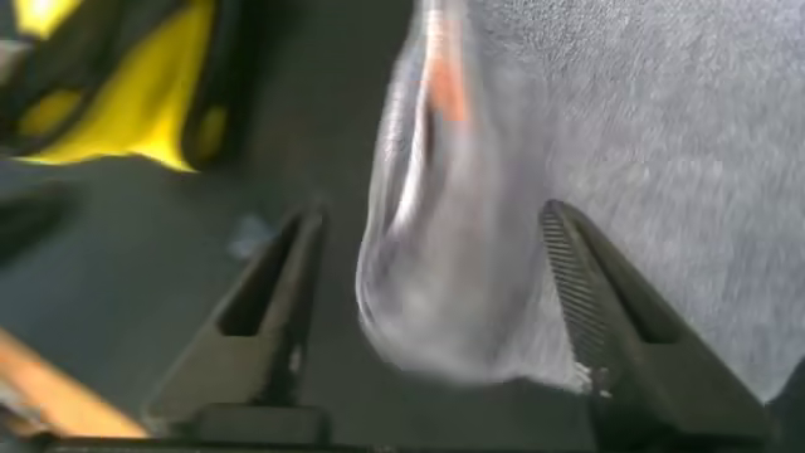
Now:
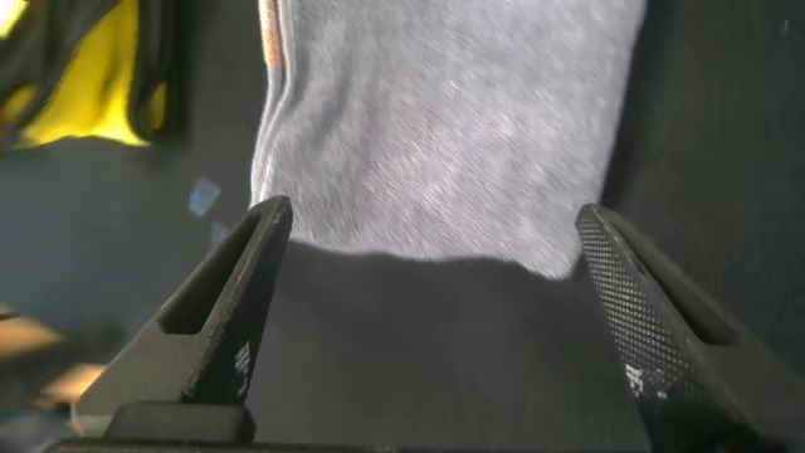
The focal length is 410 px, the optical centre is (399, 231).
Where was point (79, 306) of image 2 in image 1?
[76, 333]
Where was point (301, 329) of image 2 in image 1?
[351, 408]
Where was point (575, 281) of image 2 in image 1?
hidden
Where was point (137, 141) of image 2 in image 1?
[183, 166]
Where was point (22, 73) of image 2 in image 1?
[57, 76]
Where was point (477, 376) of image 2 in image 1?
out of view
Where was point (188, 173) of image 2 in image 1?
[234, 207]
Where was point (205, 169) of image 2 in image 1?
[257, 206]
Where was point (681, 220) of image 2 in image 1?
out of view
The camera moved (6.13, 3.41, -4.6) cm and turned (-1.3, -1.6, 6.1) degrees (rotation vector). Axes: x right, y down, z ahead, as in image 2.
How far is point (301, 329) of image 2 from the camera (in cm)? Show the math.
Match in image 1: (351, 408)
Lens distortion: small
With the camera's turn undone = (351, 408) rotated by (1.3, 1.6, -6.1) degrees = (381, 400)
Shift in x = 381 - 301 = 80 px
Pixels from centre = 381 - 399 = -18 px
Depth = (focal length * move right - pixels from centre * move ahead) / shift = (410 * 6.13 - (-18) * (-4.6)) / 80 = (2513.3 - 82.8) / 80 = 2430.5 / 80 = 30.4 cm
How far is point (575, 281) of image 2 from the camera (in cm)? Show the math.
Match in image 1: hidden, so can't triangulate
Depth ≈ 21.8 cm
